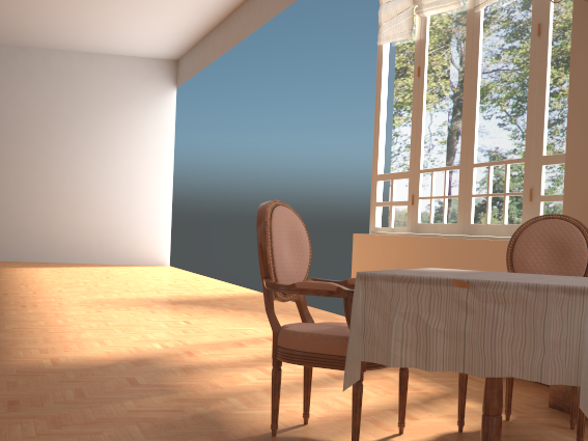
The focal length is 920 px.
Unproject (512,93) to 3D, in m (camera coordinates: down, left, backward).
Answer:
(-0.80, -1.39, -5.96)

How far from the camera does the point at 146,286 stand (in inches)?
461

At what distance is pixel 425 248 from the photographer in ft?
21.9

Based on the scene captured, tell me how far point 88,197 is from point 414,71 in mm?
11142

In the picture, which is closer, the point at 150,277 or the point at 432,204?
the point at 432,204

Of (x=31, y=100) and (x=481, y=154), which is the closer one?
(x=481, y=154)

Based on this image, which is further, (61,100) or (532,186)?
(61,100)

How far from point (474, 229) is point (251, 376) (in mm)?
2107

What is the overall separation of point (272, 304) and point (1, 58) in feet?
48.2

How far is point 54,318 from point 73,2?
23.9 ft

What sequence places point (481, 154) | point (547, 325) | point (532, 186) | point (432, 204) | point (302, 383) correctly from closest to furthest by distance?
point (547, 325)
point (302, 383)
point (532, 186)
point (481, 154)
point (432, 204)

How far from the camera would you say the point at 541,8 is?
18.6 feet

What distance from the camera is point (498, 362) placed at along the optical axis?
115 inches

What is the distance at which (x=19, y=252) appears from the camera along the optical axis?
1696 centimetres

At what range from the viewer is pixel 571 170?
4440mm

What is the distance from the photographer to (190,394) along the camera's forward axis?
4.37 meters

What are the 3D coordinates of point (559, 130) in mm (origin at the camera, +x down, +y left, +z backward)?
(-523, -1543, -5450)

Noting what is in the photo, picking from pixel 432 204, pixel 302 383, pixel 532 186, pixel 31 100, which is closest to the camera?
pixel 302 383

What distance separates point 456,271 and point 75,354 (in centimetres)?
282

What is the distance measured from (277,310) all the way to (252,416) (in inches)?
204

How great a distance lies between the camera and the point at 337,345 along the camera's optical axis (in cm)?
335

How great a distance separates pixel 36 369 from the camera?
4880 millimetres

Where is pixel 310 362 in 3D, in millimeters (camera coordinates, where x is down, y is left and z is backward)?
(527, -61, -3395)
